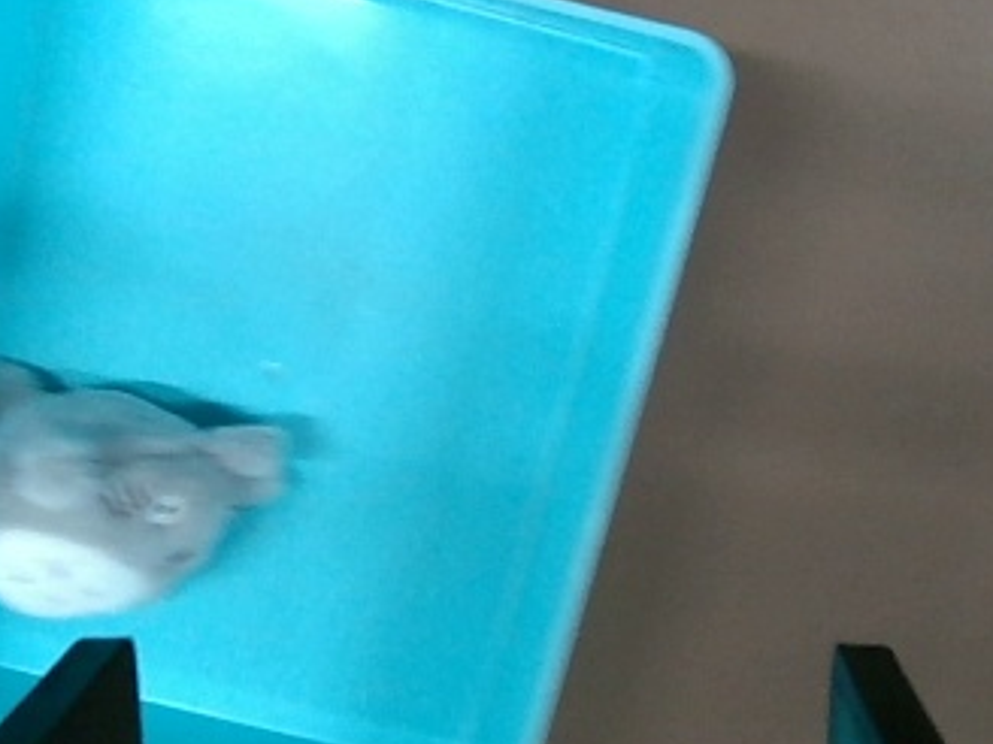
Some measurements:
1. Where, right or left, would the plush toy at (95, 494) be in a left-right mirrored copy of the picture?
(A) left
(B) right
(B)
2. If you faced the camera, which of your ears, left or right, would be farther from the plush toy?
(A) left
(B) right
(A)
